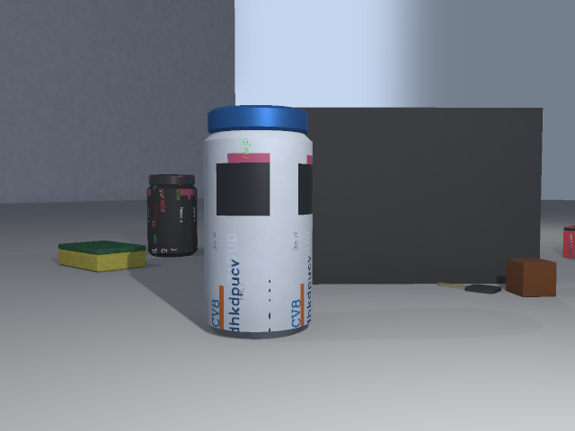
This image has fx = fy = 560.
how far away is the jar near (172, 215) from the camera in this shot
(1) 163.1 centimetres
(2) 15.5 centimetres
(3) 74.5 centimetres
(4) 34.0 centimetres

3

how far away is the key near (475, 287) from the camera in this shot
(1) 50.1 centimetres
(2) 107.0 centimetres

1

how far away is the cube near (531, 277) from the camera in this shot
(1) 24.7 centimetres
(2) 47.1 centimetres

2

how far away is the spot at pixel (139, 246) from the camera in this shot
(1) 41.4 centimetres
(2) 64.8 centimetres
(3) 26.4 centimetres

2

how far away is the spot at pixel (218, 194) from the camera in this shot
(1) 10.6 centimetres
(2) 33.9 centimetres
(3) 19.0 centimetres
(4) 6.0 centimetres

2

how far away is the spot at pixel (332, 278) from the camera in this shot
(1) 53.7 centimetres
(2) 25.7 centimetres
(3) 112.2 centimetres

1

